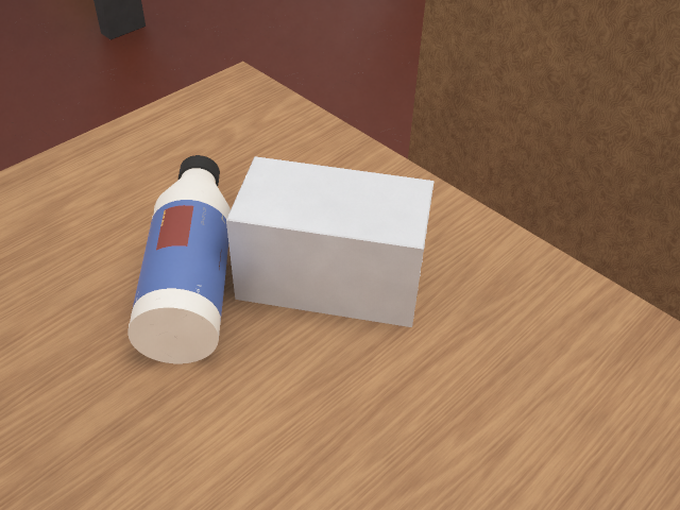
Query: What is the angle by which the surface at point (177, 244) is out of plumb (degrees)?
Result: About 89°.
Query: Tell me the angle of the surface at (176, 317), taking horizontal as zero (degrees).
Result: About 90°.
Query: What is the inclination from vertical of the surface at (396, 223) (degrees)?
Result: About 90°.
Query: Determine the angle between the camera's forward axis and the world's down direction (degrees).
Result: About 45°.
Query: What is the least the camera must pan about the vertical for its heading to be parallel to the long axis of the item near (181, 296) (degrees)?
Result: About 3°.
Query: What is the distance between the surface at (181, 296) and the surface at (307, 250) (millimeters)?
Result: About 82 mm.
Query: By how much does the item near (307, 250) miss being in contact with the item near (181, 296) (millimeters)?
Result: About 5 mm.
